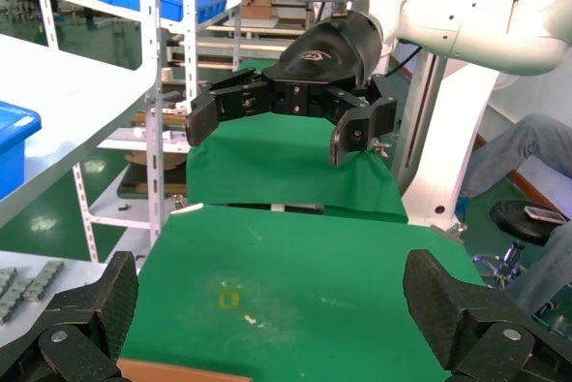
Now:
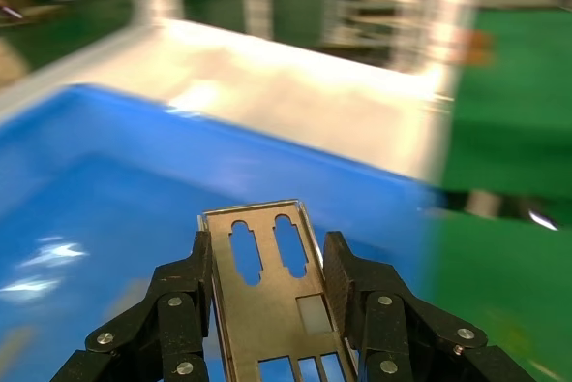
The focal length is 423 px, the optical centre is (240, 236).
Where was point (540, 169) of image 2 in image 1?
[308, 182]
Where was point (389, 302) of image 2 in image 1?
on the gripper
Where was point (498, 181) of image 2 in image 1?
[279, 194]
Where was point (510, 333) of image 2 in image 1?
[231, 293]
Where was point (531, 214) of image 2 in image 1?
hidden
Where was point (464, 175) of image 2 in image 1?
[251, 189]
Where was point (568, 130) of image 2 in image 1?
[321, 148]
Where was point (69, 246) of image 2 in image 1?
out of view
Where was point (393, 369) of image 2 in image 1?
on the gripper
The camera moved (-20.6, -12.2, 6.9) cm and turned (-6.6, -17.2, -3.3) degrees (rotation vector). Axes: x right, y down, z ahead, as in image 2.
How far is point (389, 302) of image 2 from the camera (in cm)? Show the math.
Same point in image 1: it moves with the camera, so can't triangulate
Depth by eye ≈ 11.7 cm
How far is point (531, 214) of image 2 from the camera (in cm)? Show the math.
Same point in image 1: hidden, so can't triangulate
Depth by eye ≈ 123.3 cm
